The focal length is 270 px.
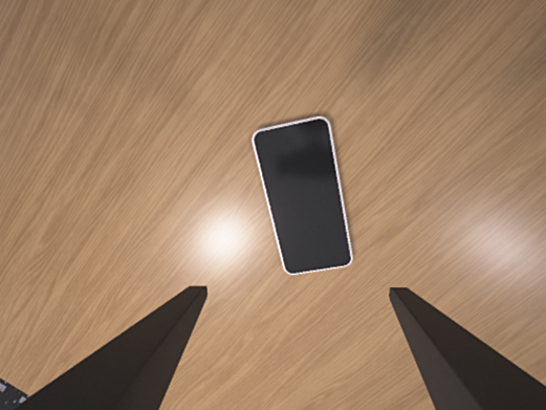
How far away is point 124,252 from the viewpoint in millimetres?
326

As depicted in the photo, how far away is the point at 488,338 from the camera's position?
29.0 centimetres

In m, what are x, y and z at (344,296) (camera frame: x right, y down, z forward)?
(0.082, 0.103, 0.301)

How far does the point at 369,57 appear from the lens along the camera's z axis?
233mm

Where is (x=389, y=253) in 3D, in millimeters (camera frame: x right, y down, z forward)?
(124, 51, 279)

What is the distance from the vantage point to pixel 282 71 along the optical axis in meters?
0.25

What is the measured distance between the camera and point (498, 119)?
229 mm

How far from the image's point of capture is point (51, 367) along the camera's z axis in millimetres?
394

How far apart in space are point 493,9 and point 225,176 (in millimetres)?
272

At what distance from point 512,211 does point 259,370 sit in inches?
13.31

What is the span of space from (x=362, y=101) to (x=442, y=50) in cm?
7.7

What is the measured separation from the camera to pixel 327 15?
229 mm

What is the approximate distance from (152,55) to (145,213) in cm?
15.5

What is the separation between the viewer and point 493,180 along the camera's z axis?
0.24 metres
